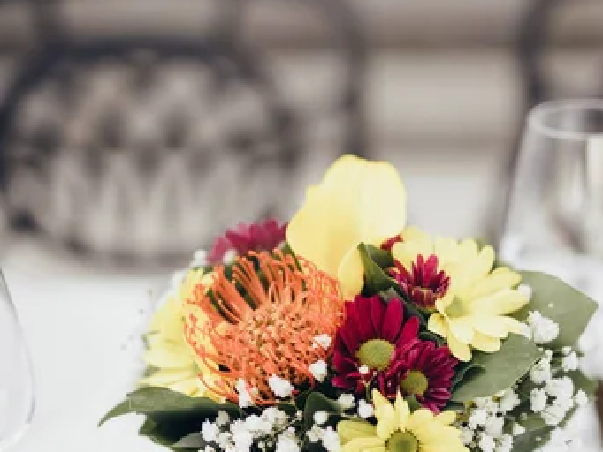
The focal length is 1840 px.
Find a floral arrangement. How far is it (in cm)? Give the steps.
Pixel: (358, 364)
Opposite edges: (106, 417), (577, 354)
Size in pixels = √((577 - 106)² + (417 - 354)²) = 475 px
True size ≈ 20.9 cm
Depth = focal length × true size / size in pixels = 1840 × 20.9 / 475 = 81.0 cm
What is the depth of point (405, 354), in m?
0.788
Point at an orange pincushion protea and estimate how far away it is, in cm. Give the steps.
Pixel: (262, 323)
Opposite edges: (200, 361), (335, 279)
Size in pixels = √((335 - 200)² + (361 - 279)²) = 158 px
True size ≈ 6.9 cm
Depth = focal length × true size / size in pixels = 1840 × 6.9 / 158 = 80.4 cm
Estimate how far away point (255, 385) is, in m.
0.798
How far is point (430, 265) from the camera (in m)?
0.815
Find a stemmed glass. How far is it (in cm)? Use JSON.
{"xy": [586, 205], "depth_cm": 112.0}
